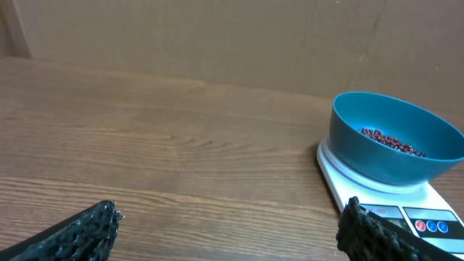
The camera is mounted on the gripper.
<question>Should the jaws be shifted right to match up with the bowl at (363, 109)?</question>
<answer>yes</answer>
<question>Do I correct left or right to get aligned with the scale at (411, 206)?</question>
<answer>right</answer>
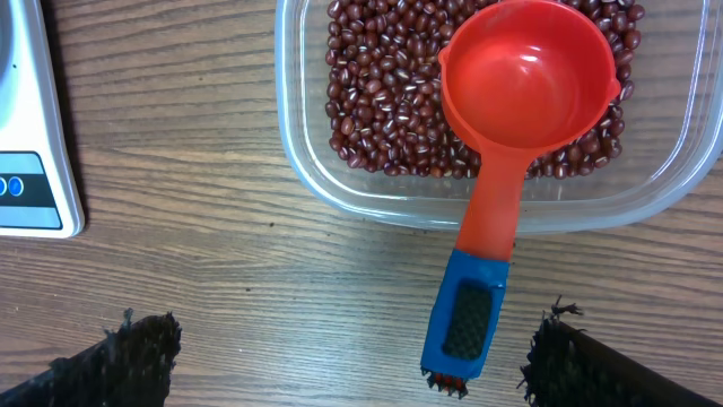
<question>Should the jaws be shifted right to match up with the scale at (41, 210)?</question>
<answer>no</answer>
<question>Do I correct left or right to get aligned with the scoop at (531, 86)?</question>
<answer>right</answer>
